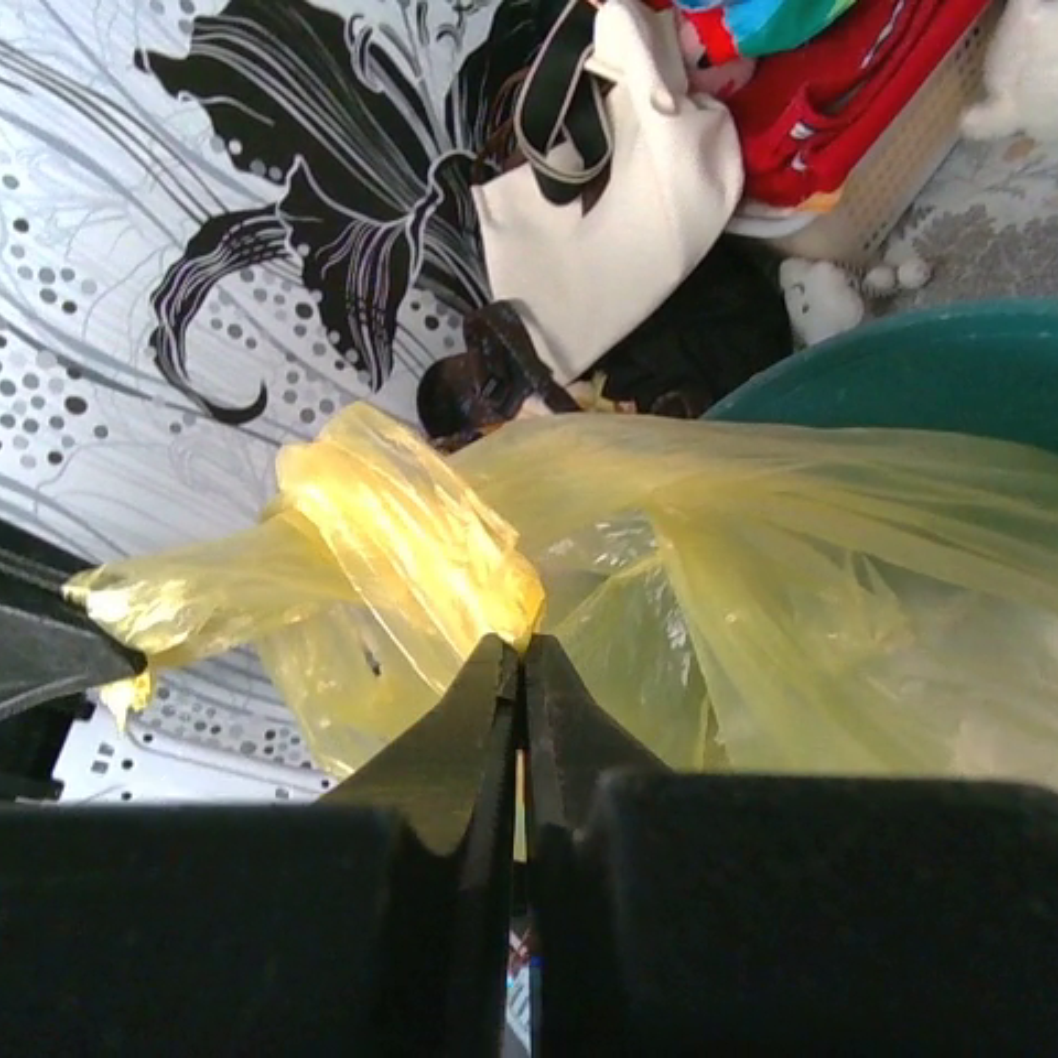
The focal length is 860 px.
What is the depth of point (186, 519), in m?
0.763
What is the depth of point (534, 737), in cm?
9.9
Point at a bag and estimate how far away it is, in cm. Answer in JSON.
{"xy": [585, 270], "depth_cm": 74.2}
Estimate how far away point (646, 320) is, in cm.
70.2
